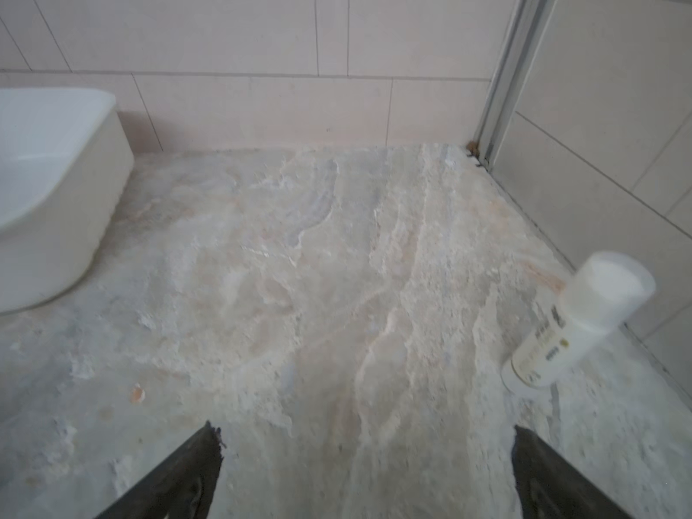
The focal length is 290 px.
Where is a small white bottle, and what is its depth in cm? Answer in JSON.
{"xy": [578, 323], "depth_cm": 13.6}
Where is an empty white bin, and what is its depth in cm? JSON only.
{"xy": [52, 233], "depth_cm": 18.9}
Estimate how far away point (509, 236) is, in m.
0.294
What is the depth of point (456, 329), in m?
0.216
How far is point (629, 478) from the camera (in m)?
0.160
